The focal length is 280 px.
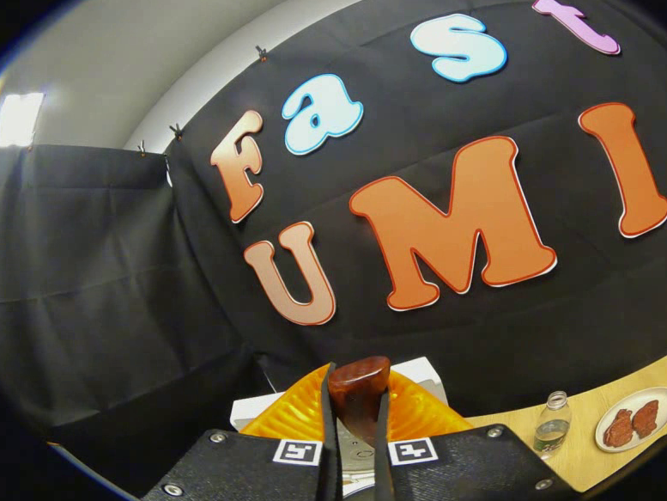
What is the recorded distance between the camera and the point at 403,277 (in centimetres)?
56.1

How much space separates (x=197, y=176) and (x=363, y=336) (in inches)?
33.52

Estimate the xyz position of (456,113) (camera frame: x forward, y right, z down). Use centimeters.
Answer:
(44.0, 23.8, -30.6)

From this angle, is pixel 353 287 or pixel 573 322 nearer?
pixel 573 322

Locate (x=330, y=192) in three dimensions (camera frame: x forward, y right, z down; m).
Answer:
(0.621, -0.009, -0.152)

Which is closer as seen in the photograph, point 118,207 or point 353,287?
point 353,287

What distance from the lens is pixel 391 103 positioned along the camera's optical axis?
504mm

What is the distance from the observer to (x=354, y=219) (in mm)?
599

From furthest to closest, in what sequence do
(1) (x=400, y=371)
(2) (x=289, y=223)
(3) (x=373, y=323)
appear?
(2) (x=289, y=223) → (3) (x=373, y=323) → (1) (x=400, y=371)

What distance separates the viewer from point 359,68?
0.524 m

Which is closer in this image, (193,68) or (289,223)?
(289,223)

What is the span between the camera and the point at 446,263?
508mm

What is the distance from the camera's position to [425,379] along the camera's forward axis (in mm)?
212

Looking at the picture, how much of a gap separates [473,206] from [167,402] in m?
0.966

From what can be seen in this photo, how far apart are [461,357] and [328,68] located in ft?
2.850

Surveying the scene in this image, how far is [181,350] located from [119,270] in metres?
0.344

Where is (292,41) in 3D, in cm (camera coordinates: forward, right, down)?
(61.2, -14.5, -73.3)

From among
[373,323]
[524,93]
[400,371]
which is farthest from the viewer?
[373,323]

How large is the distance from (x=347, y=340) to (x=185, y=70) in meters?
1.470

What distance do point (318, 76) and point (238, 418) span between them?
800 mm

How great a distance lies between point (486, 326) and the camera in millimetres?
489

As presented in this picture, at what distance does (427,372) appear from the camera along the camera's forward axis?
0.219 m

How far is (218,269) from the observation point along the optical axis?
923 millimetres
